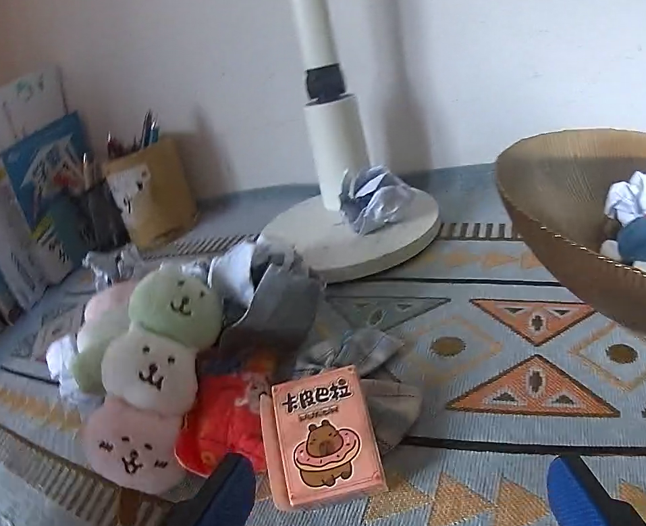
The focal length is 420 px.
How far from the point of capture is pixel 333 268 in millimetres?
294

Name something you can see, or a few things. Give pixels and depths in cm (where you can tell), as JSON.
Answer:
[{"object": "amber glass bowl", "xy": [561, 191]}, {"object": "paper ball", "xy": [377, 198], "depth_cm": 30.5}, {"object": "pink card box", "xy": [326, 435], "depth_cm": 15.9}, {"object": "stacked pastel plush", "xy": [150, 367], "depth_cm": 18.0}, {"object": "orange packet", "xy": [225, 414], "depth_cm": 18.7}, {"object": "white desk lamp", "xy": [319, 69], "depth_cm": 32.5}]

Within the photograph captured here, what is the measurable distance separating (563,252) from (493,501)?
0.11 meters

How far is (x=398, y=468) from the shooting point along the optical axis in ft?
0.53

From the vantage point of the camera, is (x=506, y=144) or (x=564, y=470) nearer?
(x=564, y=470)

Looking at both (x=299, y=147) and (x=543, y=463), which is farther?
(x=299, y=147)

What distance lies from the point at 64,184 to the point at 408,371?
54.2 centimetres

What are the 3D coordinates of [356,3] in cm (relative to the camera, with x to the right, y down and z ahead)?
(1.9, -25.2, 34.5)

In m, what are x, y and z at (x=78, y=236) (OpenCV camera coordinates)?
(-0.365, -0.055, 0.544)

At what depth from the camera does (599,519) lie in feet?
0.20

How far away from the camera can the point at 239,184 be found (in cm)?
50.5

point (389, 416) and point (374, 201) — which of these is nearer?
point (389, 416)

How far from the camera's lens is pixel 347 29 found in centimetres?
36.3

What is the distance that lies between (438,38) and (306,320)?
287 millimetres

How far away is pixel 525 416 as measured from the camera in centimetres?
16.5

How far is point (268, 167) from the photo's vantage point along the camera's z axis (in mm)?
478

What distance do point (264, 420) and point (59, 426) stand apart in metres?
0.20

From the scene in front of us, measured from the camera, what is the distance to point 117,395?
17.3 cm
